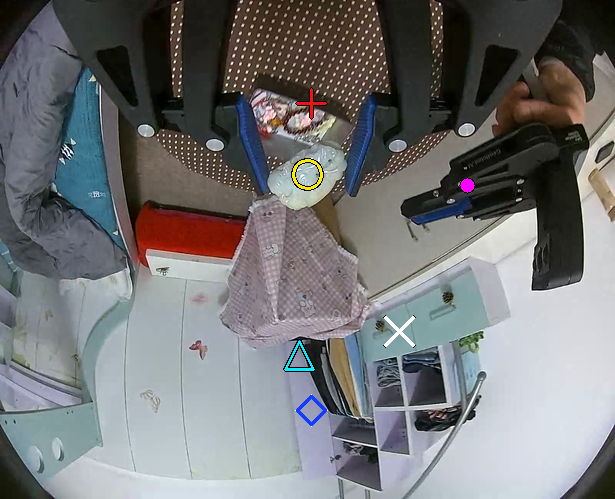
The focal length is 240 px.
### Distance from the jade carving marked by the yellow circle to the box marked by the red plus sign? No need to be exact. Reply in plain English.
approx 204 mm

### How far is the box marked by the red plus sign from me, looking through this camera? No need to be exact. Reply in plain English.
257 mm from the camera.

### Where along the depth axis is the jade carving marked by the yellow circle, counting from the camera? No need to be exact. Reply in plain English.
114 mm.

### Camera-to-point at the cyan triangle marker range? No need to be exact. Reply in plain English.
1527 mm or so.

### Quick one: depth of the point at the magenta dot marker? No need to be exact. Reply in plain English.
It's about 129 mm away.

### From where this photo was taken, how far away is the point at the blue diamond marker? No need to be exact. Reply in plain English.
It's about 1356 mm away.

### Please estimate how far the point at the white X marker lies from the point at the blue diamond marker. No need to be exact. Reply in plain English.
~888 mm

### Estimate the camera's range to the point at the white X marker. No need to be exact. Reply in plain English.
1019 mm from the camera.

